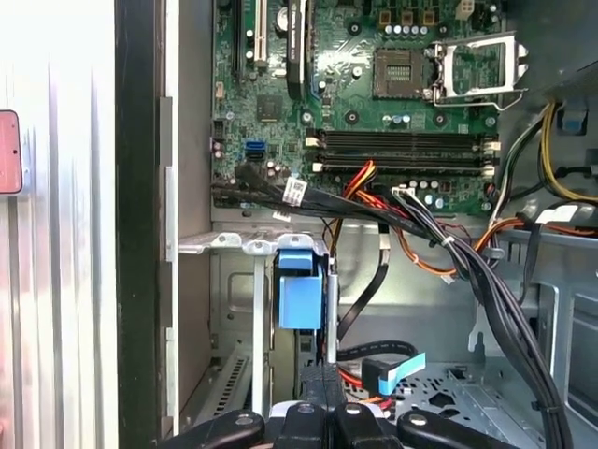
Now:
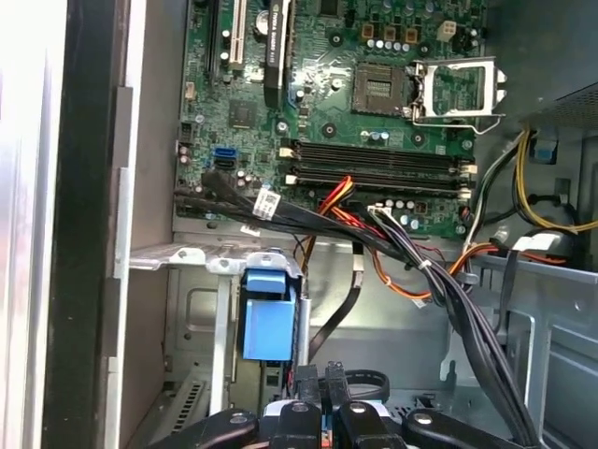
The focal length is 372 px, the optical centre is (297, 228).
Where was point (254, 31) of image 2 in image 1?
[276, 28]
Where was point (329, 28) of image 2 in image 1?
[347, 18]
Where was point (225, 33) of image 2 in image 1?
[249, 33]
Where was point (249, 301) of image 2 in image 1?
[282, 278]
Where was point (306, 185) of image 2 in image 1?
[331, 171]
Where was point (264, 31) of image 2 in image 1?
[285, 28]
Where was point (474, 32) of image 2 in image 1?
[493, 7]
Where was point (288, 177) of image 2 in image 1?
[314, 164]
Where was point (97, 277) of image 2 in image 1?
[153, 260]
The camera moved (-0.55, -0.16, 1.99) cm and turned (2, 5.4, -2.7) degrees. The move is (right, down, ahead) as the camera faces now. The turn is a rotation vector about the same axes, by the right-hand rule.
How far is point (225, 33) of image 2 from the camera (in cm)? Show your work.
In image 1: (249, 33)
Lens distortion: small
Without the rotation = (249, 33) rotated by (-2, -5.4, 2.7) degrees = (223, 44)
Disparity in y = 44 - 33 = 11 px
Pixels from centre = 44 - 228 = -184 px
Depth = (focal length × move down - pixels from centre × move ahead) / disparity = (372 × (-0.16) - (-184) × 1.99) / 11 = (-59.52 - (-366.16)) / 11 = 306.64 / 11 = 27.9 cm
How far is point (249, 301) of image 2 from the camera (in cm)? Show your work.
In image 1: (282, 278)
Lens distortion: small
Without the rotation = (282, 278) rotated by (-2, -5.4, 2.7) degrees = (244, 290)
Disparity in y = 290 - 301 = -11 px
Pixels from centre = 290 - 228 = 62 px
Depth = (focal length × move down - pixels from centre × move ahead) / disparity = (372 × (-0.16) - 62 × 1.99) / (-11) = (-59.52 - 123.38) / (-11) = -182.9 / (-11) = 16.6 cm
